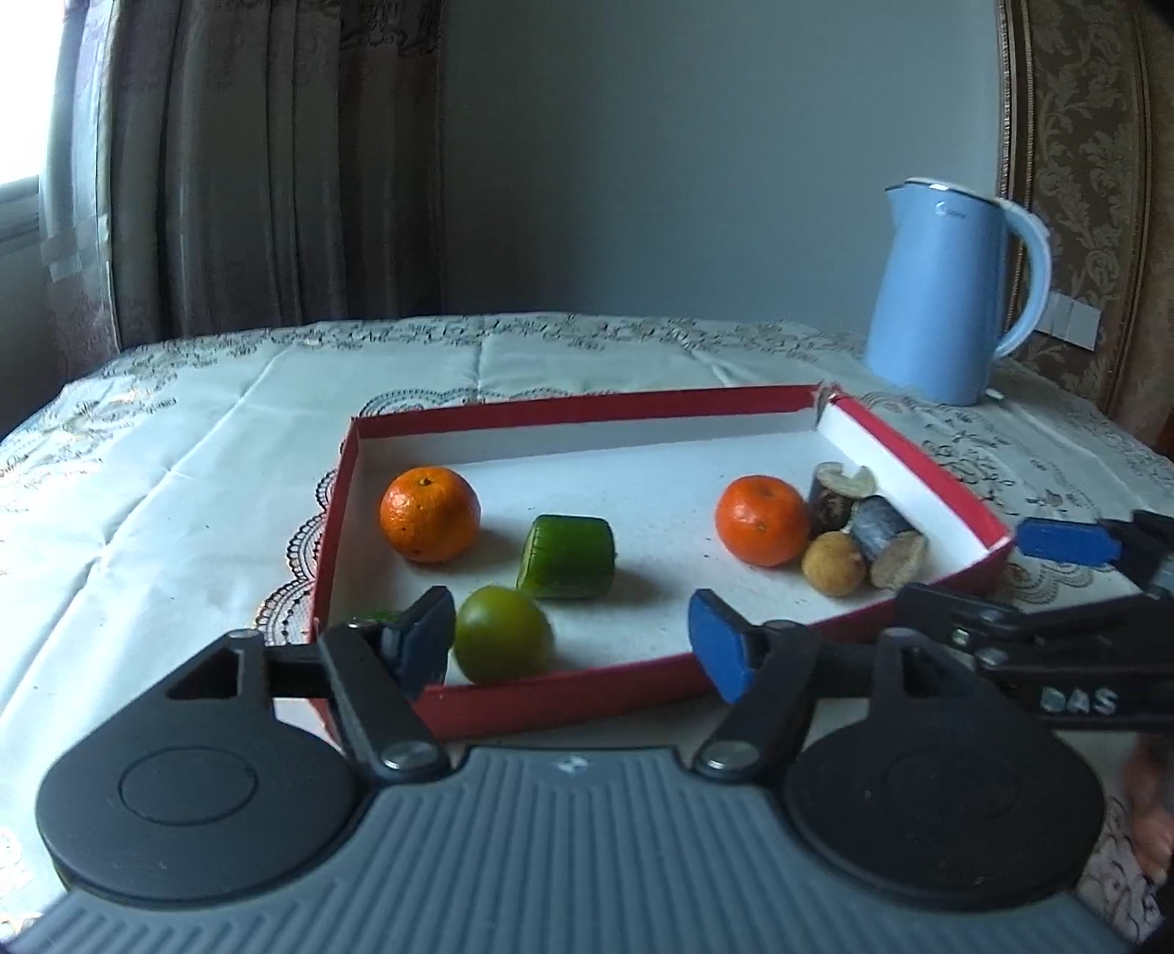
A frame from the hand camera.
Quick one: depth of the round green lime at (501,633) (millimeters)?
Roughly 163 millimeters
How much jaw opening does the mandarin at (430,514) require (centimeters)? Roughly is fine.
Roughly 4 centimeters
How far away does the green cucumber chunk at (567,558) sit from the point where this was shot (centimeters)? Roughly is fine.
Roughly 20 centimeters
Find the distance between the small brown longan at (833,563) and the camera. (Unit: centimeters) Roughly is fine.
Roughly 21 centimeters
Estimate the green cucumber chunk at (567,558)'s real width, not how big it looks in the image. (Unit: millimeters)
Roughly 36 millimeters
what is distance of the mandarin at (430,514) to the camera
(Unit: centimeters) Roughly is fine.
Roughly 21 centimeters
